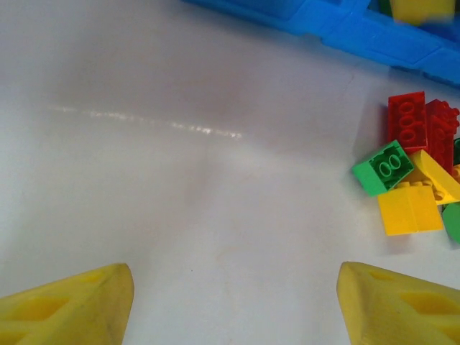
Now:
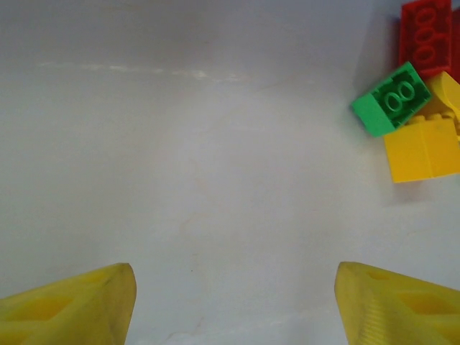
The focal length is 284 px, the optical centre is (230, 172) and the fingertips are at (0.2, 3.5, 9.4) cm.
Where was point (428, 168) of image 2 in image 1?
[414, 223]
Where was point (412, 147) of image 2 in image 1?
[400, 206]
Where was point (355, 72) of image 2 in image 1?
[354, 144]
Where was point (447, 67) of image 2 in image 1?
[425, 146]
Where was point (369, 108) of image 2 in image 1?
[366, 172]
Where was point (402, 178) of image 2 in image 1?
[393, 231]
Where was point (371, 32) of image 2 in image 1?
[366, 115]
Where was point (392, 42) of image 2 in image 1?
[381, 123]
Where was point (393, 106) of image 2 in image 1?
[385, 172]
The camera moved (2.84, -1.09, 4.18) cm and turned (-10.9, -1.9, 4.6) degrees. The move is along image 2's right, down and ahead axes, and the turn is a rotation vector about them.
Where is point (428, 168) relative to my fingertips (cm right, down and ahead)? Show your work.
Same point in image 1: (414, 223)
Lens distortion: small, but the point shifts too little to triangulate reliably
Depth by eye ≈ 18.3 cm
Right of the camera ≈ 13.0 cm
Down from the camera ≈ -0.3 cm
From the fingertips = (right, down, depth) - fingertips = (13.0, -0.3, 18.3) - (0.2, 3.5, 9.4) = (12.8, -3.8, 8.9) cm
Between the fingers? no
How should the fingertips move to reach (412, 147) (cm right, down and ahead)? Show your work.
Same point in image 1: (400, 206)
Lens distortion: small
Corrected for the turn = (400, 206) rotated by (10.9, 1.9, -4.6) degrees = (413, 138)
Parallax in y = 138 - 147 = -9 px, too small to triangulate
Depth by eye ≈ 19.3 cm
Right of the camera = (x - centre x) · depth / focal length = (412 - 230) · 19.3 / 284 = 12.4 cm
Down from the camera = (y - centre y) · depth / focal length = (147 - 172) · 19.3 / 284 = -1.7 cm
From the fingertips = (right, down, depth) - fingertips = (12.4, -1.7, 19.3) - (0.2, 3.5, 9.4) = (12.2, -5.2, 9.9) cm
Between the fingers? no
